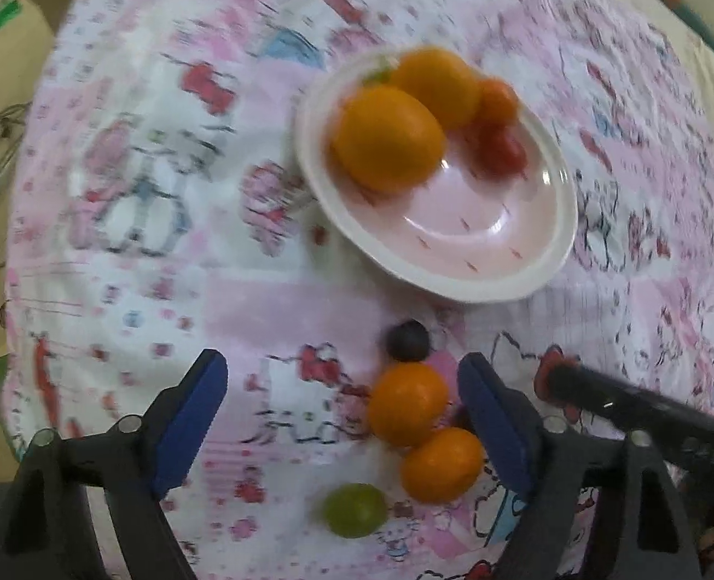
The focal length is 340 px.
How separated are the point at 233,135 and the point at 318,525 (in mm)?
218

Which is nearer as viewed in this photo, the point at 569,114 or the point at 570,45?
the point at 569,114

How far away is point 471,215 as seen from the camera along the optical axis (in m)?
0.210

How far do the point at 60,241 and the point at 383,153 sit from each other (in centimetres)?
19.5

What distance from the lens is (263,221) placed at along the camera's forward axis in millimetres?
170

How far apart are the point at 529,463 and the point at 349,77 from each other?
0.227 metres

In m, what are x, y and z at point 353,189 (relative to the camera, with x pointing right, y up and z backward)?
(-0.002, 0.058, -0.187)

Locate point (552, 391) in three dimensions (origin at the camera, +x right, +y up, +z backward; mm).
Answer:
(104, -55, -152)

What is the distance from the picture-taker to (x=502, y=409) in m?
0.085

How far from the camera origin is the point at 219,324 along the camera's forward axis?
0.516 feet

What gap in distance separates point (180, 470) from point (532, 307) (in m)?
0.207

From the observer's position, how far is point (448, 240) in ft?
0.656

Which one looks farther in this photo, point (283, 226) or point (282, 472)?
point (283, 226)

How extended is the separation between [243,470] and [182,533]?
0.054 meters

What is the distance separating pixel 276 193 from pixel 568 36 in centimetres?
44.1

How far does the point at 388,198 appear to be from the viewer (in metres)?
0.198

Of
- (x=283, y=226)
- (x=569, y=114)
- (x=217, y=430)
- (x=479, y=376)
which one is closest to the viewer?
(x=479, y=376)

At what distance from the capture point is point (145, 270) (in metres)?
0.148

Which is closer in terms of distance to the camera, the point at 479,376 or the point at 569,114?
the point at 479,376

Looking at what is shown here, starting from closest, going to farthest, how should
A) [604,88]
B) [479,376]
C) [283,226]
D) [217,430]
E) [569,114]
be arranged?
[479,376] < [217,430] < [283,226] < [569,114] < [604,88]

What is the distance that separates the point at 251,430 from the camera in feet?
0.486

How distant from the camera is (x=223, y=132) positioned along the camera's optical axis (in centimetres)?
16.6

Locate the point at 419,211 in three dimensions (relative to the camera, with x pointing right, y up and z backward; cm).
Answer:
(3.9, 4.8, -20.1)
